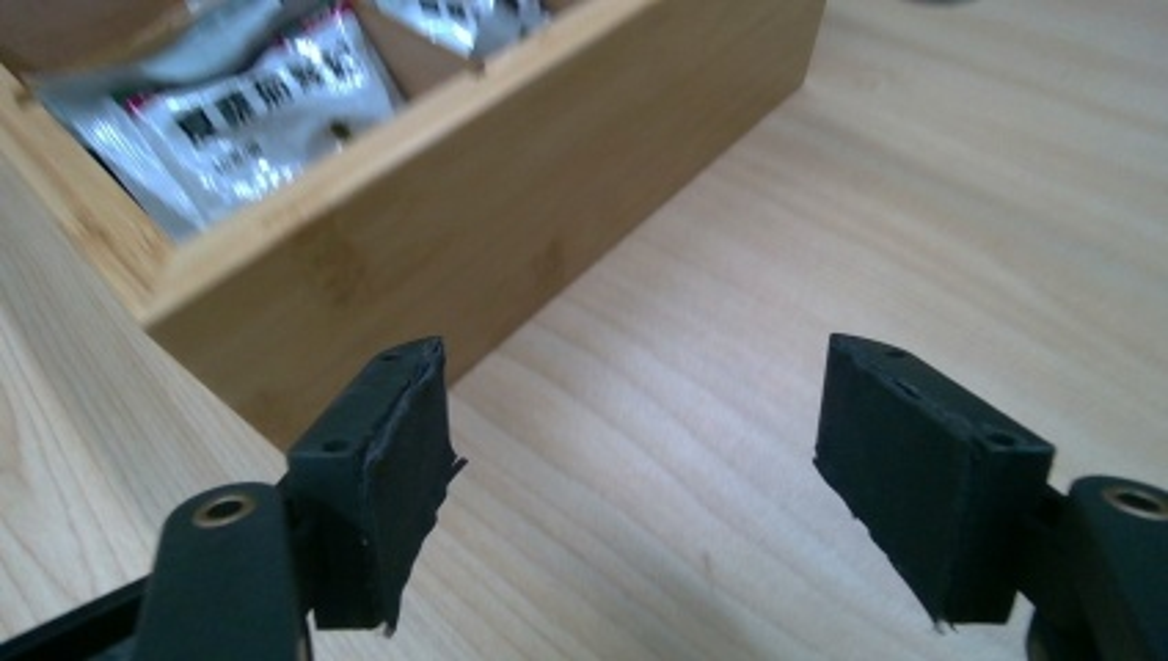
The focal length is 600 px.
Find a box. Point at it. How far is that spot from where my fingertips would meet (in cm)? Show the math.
Where the fingertips would meet: at (630, 365), depth ≈ 11.2 cm
Box: at (436, 229), depth ≈ 13.1 cm
Forward = object depth - fingertip depth = 13.1 - 11.2 = 1.9 cm
Right of the fingertips ≈ -4.1 cm
Down from the fingertips ≈ -2.9 cm
Distance = √(forward² + right² + down²) = √(1.9² + (-4.1)² + (-2.9)²) = 5.4 cm
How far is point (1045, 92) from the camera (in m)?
0.231
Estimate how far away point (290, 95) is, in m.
0.137
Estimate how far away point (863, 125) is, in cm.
22.5
